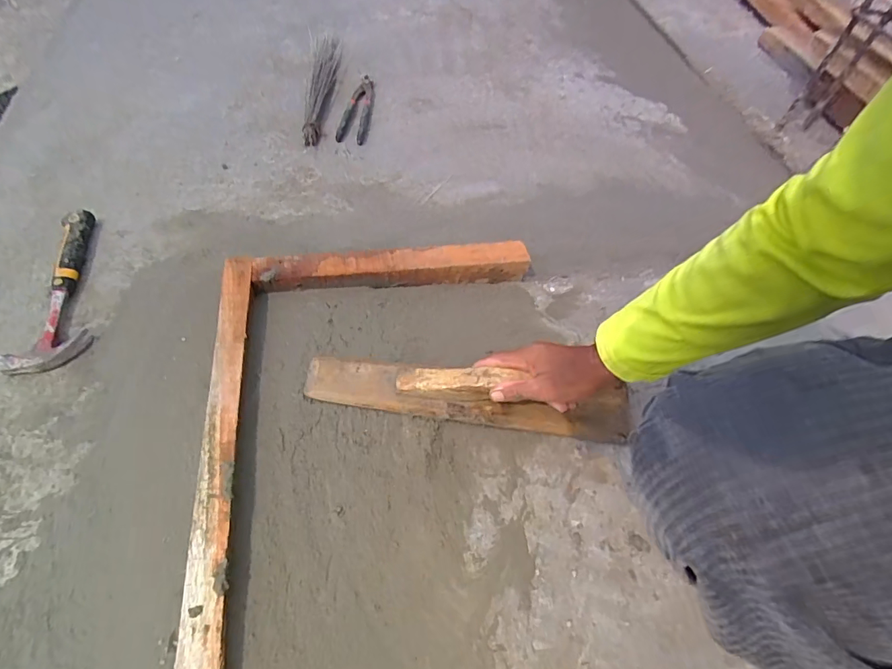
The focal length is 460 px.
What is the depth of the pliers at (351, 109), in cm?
94.7
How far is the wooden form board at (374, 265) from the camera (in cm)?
65.8
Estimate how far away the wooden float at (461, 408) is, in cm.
54.8
